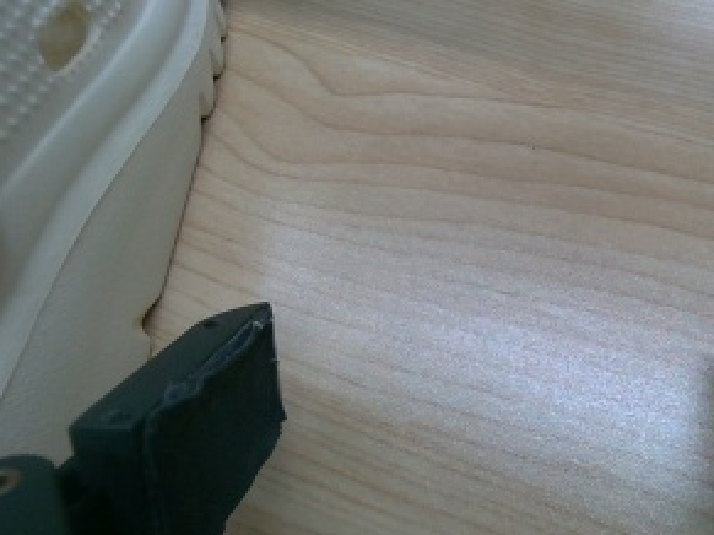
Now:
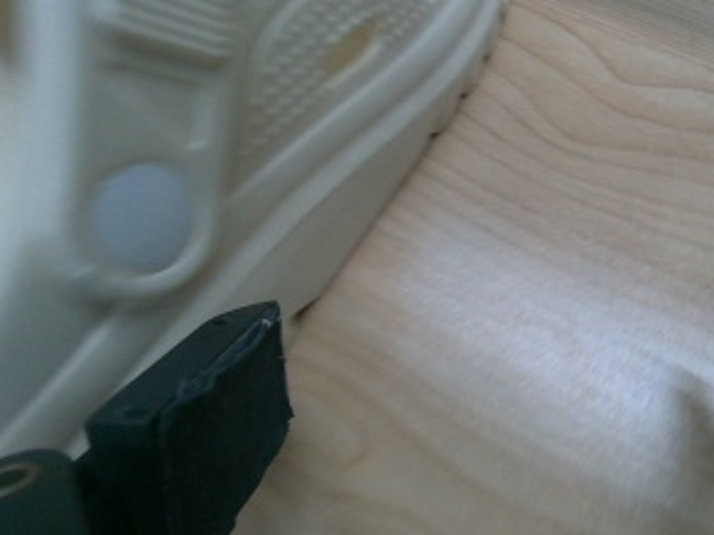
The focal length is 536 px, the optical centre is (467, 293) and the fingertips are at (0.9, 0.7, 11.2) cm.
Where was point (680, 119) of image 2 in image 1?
[388, 124]
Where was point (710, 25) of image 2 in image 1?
[423, 28]
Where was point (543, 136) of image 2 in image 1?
[251, 162]
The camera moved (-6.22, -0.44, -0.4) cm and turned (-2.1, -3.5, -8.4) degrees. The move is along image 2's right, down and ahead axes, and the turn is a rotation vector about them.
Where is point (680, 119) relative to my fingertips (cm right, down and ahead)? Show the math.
Match in image 1: (388, 124)
Lens distortion: small
Without the rotation = (388, 124) rotated by (2.1, 3.5, 8.4) degrees = (447, 96)
Shift in x = 447 - 680 = -233 px
Pixels from centre = 447 - 467 = -20 px
Depth = (focal length · move right - pixels from centre · move ahead) / shift = (536 · (-6.22) - (-20) · (-0.4)) / (-233) = (-3333.92 - 8) / (-233) = -3341.92 / (-233) = 14.3 cm
Right of the camera = (x - centre x) · depth / focal length = (680 - 467) · 14.3 / 536 = 5.7 cm
Down from the camera = (y - centre y) · depth / focal length = (119 - 293) · 14.3 / 536 = -4.6 cm
From the fingertips = (right, down, depth) - fingertips = (5.7, -4.6, 14.3) - (0.9, 0.7, 11.2) = (4.8, -5.3, 3.1) cm
Would the fingertips close on that exact spot? no
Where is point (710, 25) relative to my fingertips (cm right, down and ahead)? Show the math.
Match in image 1: (423, 28)
Lens distortion: small
Without the rotation = (423, 28) rotated by (2.1, 3.5, 8.4) degrees = (497, 2)
Shift in x = 497 - 710 = -213 px
Pixels from centre = 497 - 467 = 30 px
Depth = (focal length · move right - pixels from centre · move ahead) / shift = (536 · (-6.22) - 30 · (-0.4)) / (-213) = (-3333.92 - (-12)) / (-213) = -3321.92 / (-213) = 15.6 cm
Right of the camera = (x - centre x) · depth / focal length = (710 - 467) · 15.6 / 536 = 7.1 cm
Down from the camera = (y - centre y) · depth / focal length = (25 - 293) · 15.6 / 536 = -7.8 cm
From the fingertips = (right, down, depth) - fingertips = (7.1, -7.8, 15.6) - (0.9, 0.7, 11.2) = (6.2, -8.5, 4.4) cm
Would the fingertips close on that exact spot? no
